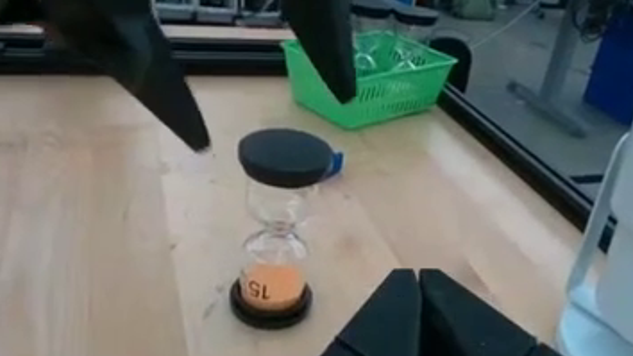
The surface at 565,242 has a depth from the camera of 42.3cm.
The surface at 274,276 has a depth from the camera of 30.7cm.
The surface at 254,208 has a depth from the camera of 29.4cm.
